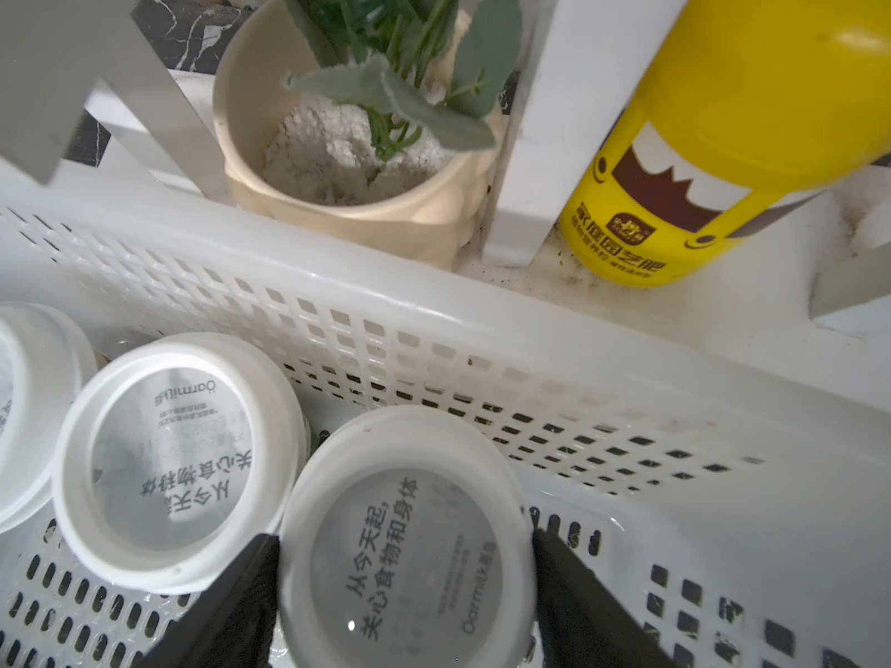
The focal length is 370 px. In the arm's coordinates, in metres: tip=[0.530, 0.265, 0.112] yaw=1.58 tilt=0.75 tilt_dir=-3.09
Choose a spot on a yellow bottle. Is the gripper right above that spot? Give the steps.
Yellow bottle: pixel (781, 91)
Spot straight below the gripper: (408, 551)
Gap right in the image: about 0.088 m
Gap up in the image: about 0.100 m
Image right, in the arm's axes = (cos(yaw), sin(yaw)) = (cos(1.58), sin(1.58)) = (-0.009, 1.000)
Image up, in the arm's axes = (-sin(yaw), cos(yaw)) = (-1.000, -0.009)
Move = gap right * image right + gap up * image up = 0.088 * (-0.009, 1.000) + 0.100 * (-1.000, -0.009) = (-0.101, 0.087) m
Target = tip + move = (0.530, 0.265) + (-0.101, 0.087) = (0.429, 0.352) m
Distance to move = sqrt((-0.101)^2 + 0.087^2) = 0.133 m
Lined up (within 0.02 m)? 0.133 >= 0.02, so no
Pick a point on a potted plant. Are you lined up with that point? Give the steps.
Potted plant: pixel (342, 128)
Spot straight below the gripper: (408, 551)
Gap right in the image: about -0.030 m
Gap up in the image: about 0.142 m
Image right, in the arm's axes = (cos(yaw), sin(yaw)) = (cos(1.58), sin(1.58)) = (-0.009, 1.000)
Image up, in the arm's axes = (-sin(yaw), cos(yaw)) = (-1.000, -0.009)
Move = gap right * image right + gap up * image up = -0.030 * (-0.009, 1.000) + 0.142 * (-1.000, -0.009) = (-0.142, -0.031) m
Target = tip + move = (0.530, 0.265) + (-0.142, -0.031) = (0.388, 0.234) m
Distance to move = sqrt((-0.142)^2 + (-0.031)^2) = 0.145 m
Lined up (within 0.02 m)? 0.145 >= 0.02, so no
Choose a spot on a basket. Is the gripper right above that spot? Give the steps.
Basket: pixel (747, 502)
Spot straight below the gripper: (408, 551)
Gap right in the image: about 0.101 m
Gap up in the image: about 0.011 m
Image right, in the arm's axes = (cos(yaw), sin(yaw)) = (cos(1.58), sin(1.58)) = (-0.009, 1.000)
Image up, in the arm's axes = (-sin(yaw), cos(yaw)) = (-1.000, -0.009)
Move = gap right * image right + gap up * image up = 0.101 * (-0.009, 1.000) + 0.011 * (-1.000, -0.009) = (-0.012, 0.101) m
Target = tip + move = (0.530, 0.265) + (-0.012, 0.101) = (0.518, 0.366) m
Distance to move = sqrt((-0.012)^2 + 0.101^2) = 0.102 m
Lined up (within 0.02 m)? 0.102 >= 0.02, so no
